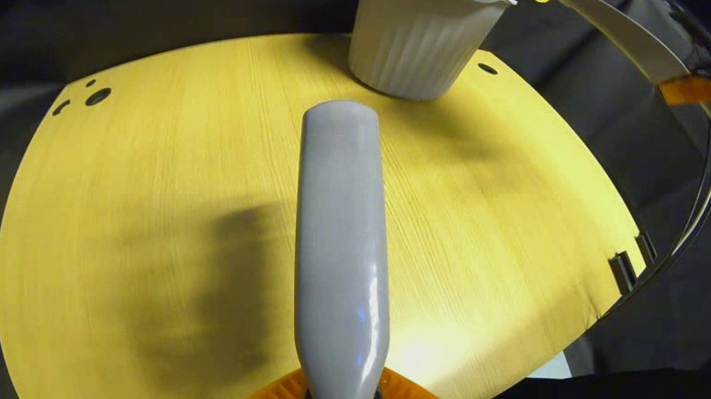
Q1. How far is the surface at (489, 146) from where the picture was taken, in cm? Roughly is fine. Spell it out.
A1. thirty-seven centimetres

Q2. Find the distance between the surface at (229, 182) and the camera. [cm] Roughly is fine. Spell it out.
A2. twenty-six centimetres

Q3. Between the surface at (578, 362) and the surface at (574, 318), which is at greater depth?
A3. the surface at (578, 362)

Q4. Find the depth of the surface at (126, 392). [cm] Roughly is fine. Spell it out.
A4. thirteen centimetres

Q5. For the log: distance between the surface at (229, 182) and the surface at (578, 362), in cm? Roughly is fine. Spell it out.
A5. one hundred fifty-two centimetres

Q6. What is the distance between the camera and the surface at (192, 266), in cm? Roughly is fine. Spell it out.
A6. twenty-one centimetres

